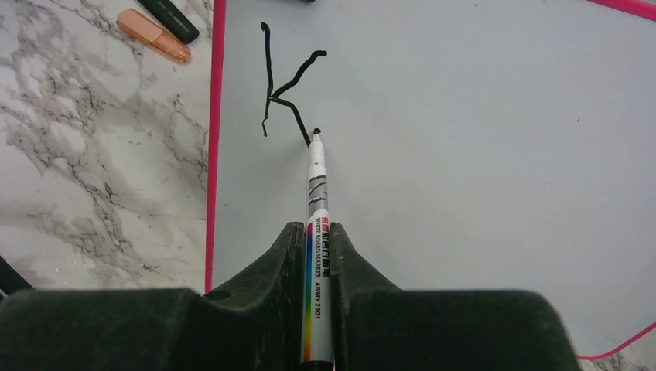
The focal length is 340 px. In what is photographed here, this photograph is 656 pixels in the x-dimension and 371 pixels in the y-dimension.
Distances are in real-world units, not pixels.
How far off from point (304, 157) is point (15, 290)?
0.994 feet

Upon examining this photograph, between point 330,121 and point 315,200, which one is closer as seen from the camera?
point 315,200

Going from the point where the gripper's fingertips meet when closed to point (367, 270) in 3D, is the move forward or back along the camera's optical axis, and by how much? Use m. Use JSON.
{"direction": "back", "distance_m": 0.059}

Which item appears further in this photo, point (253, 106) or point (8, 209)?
point (8, 209)

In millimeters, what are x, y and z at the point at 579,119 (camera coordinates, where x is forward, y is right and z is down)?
(190, 143, -40)

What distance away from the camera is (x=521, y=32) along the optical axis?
0.535ft

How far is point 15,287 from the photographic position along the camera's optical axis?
0.30 metres

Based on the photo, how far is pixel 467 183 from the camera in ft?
0.72

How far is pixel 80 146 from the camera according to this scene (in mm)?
338

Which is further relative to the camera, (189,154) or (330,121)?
(189,154)

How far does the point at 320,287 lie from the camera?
0.12 meters

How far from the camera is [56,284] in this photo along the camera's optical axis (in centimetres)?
30.5

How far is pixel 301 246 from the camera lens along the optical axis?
119 mm

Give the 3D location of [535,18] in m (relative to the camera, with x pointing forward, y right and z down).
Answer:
(0.159, 0.099, -0.082)

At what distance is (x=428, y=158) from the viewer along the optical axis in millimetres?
208

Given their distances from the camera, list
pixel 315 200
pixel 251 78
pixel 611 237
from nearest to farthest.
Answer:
pixel 315 200 < pixel 251 78 < pixel 611 237

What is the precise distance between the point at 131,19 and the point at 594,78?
430 mm

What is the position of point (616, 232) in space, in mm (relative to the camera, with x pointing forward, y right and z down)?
(243, 210, 32)

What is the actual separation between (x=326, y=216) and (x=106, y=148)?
0.999ft

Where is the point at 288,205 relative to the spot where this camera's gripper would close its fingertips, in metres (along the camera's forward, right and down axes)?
(0.083, -0.023, -0.007)

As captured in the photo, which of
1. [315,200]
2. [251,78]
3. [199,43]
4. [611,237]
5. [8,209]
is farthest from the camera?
[199,43]

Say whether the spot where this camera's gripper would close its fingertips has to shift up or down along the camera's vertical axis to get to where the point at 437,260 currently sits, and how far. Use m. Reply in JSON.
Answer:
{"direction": "down", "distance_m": 0.038}

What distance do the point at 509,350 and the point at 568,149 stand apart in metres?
0.22

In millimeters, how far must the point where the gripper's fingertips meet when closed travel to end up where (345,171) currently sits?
73

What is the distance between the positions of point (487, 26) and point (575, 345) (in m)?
0.17

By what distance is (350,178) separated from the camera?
218 mm

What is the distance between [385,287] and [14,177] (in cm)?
40.1
